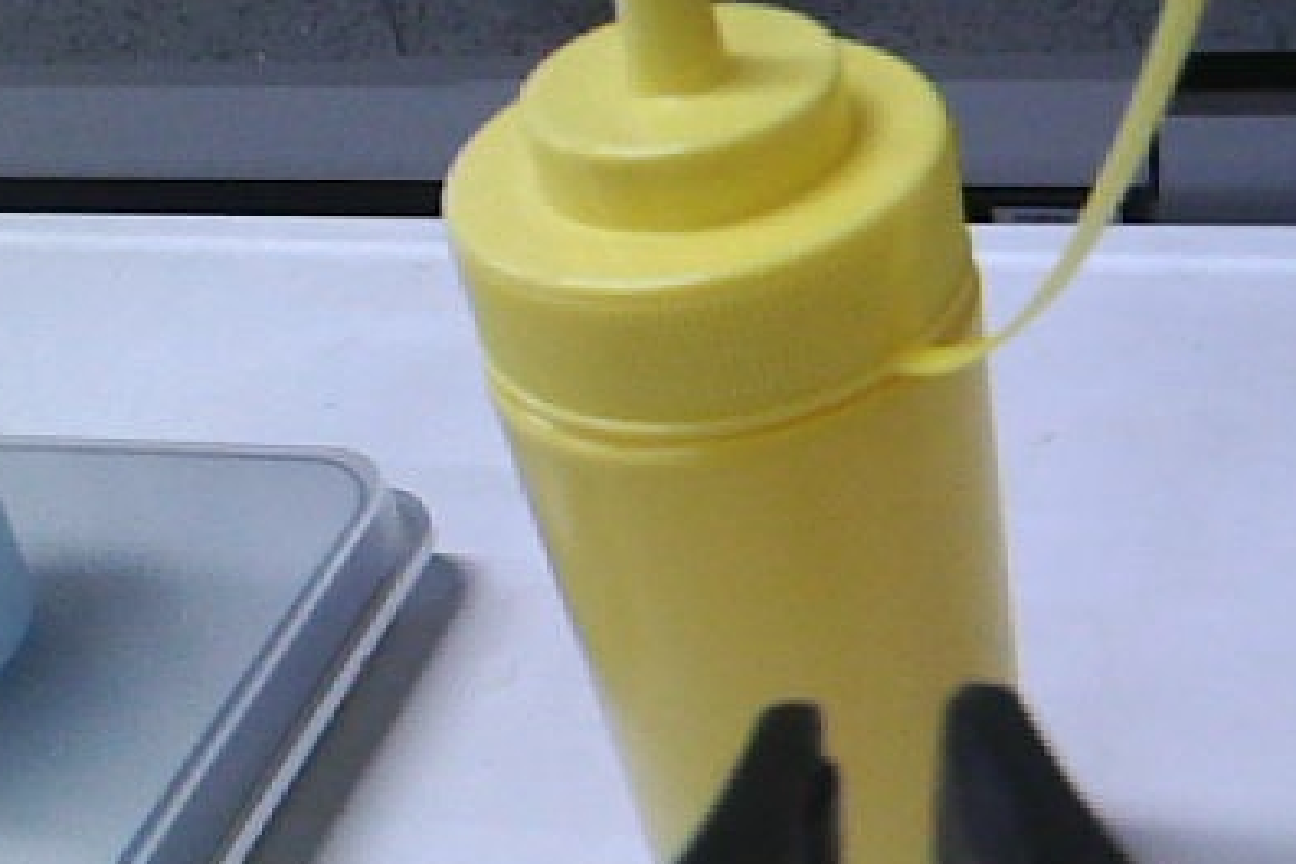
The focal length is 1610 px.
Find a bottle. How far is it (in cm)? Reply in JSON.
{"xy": [708, 227], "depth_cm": 17.6}
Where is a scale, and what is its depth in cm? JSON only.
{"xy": [47, 849], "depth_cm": 28.9}
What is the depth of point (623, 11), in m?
0.18
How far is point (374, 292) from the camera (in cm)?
49.8
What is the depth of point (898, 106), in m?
0.19
